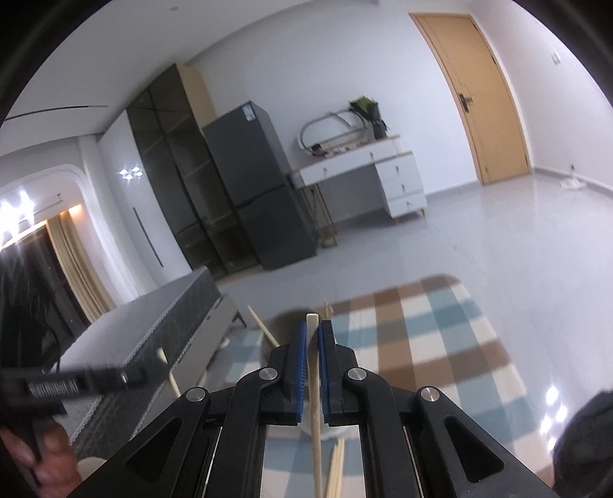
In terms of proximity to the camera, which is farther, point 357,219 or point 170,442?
point 357,219

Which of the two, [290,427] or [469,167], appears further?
[469,167]

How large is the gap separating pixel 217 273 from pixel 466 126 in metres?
3.038

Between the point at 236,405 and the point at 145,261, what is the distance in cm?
297.7

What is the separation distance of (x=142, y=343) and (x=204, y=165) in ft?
5.402

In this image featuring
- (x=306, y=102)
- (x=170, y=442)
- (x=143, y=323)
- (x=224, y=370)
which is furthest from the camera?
(x=306, y=102)

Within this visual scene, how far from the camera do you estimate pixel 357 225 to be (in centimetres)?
228.8

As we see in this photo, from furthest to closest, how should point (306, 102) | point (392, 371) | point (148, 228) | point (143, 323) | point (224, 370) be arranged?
point (148, 228)
point (306, 102)
point (224, 370)
point (143, 323)
point (392, 371)

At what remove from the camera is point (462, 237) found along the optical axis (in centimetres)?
132.1

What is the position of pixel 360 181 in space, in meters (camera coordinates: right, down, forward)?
(0.469, -0.832, 2.186)

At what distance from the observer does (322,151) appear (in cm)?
201.5

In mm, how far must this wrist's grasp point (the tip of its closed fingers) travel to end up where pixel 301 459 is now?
291

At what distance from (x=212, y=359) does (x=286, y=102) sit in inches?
88.38

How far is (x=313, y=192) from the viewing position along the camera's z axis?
7.305ft

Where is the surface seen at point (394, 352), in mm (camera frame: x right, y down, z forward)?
(151, 161, 400)

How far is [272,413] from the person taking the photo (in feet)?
0.211

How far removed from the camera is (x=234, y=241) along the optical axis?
2089 mm

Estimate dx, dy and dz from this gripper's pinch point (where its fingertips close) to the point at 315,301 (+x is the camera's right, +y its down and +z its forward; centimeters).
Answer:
(1.3, 17.2, 123.4)

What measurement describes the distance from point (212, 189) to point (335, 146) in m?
1.200

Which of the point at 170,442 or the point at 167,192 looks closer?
the point at 170,442

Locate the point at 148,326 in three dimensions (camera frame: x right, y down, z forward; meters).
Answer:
(-0.672, 0.249, 0.769)

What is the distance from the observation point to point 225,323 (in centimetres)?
118.3

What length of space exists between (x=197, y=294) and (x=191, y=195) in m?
1.280

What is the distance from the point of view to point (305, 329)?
118mm

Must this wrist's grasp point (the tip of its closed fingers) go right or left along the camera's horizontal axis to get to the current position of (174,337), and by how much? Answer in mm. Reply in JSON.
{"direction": "left", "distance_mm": 590}

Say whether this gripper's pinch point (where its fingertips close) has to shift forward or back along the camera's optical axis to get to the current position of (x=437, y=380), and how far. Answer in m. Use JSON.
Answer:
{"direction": "forward", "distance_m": 0.175}

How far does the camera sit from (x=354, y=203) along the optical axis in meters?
2.296
